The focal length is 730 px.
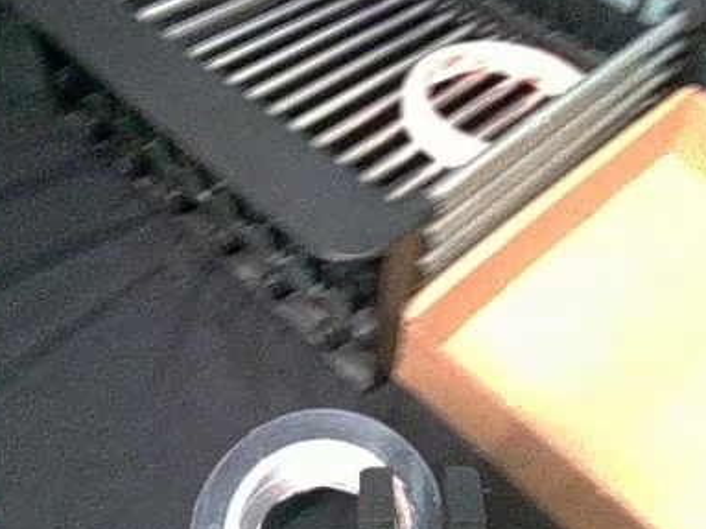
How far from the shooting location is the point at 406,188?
0.331m

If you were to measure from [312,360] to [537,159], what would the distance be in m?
0.114

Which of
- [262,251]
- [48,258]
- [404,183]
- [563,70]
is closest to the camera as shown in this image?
[262,251]

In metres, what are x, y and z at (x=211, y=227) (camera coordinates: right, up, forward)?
(-0.059, 0.016, 0.310)

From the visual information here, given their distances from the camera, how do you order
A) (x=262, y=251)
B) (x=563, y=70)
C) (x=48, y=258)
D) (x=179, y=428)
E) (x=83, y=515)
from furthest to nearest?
(x=563, y=70) → (x=48, y=258) → (x=262, y=251) → (x=179, y=428) → (x=83, y=515)

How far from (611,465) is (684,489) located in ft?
0.085

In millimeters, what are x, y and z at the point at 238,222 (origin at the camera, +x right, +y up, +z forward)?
(-45, 17, 293)

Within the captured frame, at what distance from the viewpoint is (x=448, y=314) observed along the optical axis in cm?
26.7

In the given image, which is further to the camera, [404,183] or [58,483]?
[404,183]

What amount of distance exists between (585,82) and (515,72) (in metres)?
0.113

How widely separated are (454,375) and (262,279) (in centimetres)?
8.9

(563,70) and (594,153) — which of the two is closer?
(594,153)

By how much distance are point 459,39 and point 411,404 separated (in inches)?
9.03

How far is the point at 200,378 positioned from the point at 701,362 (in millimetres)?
194

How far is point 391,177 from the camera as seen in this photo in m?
0.340

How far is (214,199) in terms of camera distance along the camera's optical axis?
30.1cm

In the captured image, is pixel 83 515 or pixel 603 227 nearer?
pixel 83 515

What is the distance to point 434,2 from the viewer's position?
42.3cm

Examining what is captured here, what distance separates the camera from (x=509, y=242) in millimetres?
270

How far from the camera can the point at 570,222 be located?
0.312 meters

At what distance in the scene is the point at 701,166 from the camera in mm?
350

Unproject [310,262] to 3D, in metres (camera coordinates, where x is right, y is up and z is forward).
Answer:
(-0.016, 0.001, 0.280)

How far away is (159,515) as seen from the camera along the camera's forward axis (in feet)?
0.780
